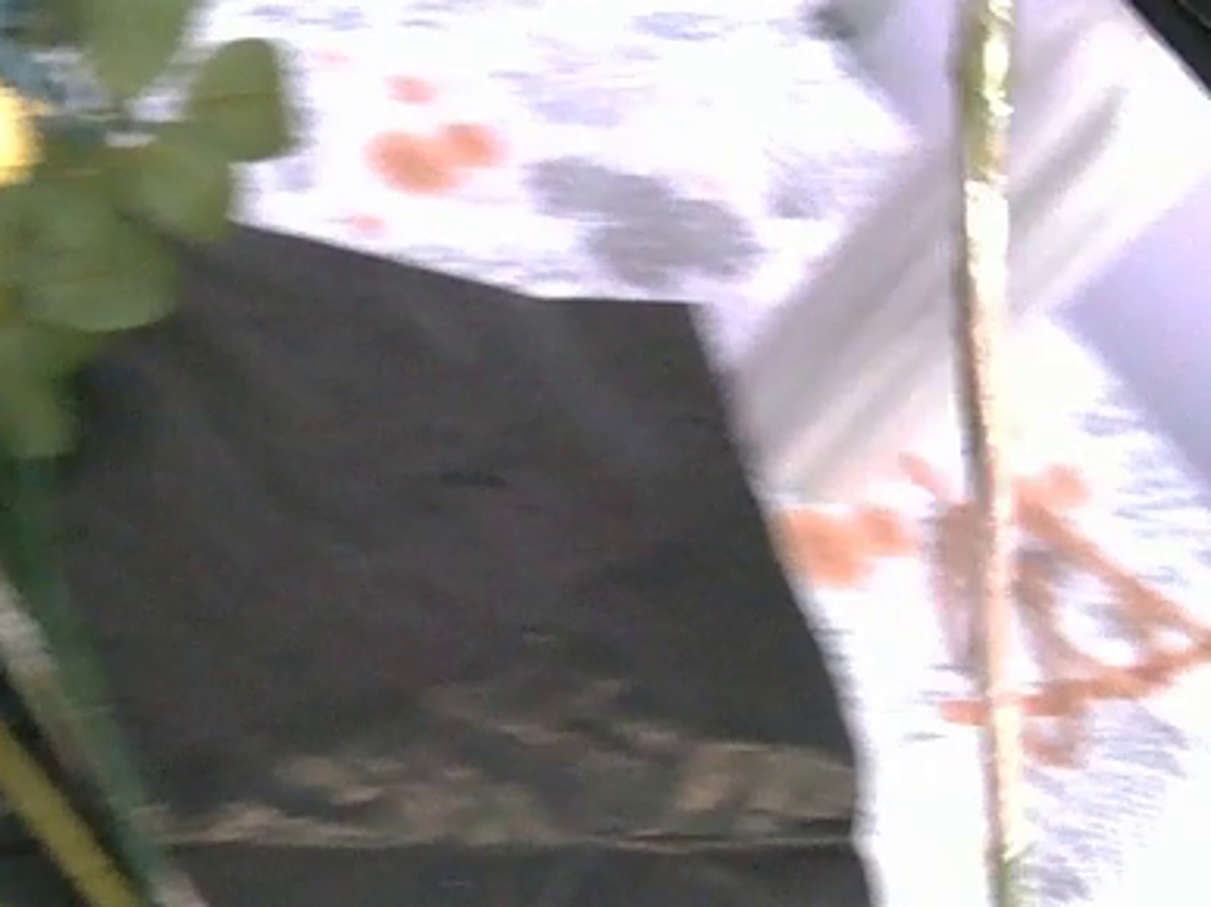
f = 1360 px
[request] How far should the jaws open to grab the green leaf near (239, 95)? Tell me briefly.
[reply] That'd be about 32 mm.
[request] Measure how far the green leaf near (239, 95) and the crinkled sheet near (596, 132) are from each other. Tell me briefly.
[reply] My estimate is 291 mm.
